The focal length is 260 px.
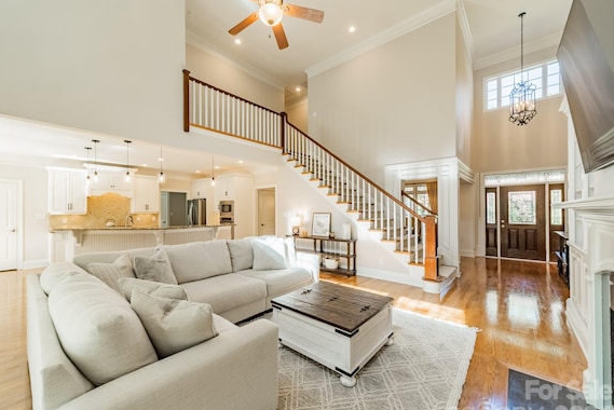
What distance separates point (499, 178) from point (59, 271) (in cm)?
870

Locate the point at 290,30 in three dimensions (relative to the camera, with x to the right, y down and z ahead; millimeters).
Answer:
(-396, -3882, 5824)

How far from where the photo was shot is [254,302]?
283 centimetres

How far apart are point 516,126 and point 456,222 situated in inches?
141

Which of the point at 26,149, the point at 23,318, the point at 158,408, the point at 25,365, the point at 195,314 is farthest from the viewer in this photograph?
the point at 26,149

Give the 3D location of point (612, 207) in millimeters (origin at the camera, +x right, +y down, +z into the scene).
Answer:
(1526, 18, 1388)

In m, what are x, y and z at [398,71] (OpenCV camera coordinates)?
(1.99, -2.93, 5.89)

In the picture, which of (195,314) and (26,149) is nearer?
(195,314)

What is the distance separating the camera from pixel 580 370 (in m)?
2.14

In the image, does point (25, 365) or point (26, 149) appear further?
point (26, 149)

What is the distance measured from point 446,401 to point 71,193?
7998mm

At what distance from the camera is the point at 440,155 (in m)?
5.34

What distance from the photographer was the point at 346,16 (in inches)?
216

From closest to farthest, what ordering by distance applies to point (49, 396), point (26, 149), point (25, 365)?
1. point (49, 396)
2. point (25, 365)
3. point (26, 149)

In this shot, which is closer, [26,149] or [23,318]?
[23,318]

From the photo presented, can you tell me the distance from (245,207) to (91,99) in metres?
4.59

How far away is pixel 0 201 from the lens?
5.08m

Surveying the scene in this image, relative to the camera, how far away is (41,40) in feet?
9.91

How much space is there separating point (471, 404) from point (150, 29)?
5.99 meters

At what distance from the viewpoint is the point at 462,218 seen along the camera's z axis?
23.8 ft

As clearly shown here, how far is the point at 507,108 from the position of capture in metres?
6.83

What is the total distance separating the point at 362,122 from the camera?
647cm

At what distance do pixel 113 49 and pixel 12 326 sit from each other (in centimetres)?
381
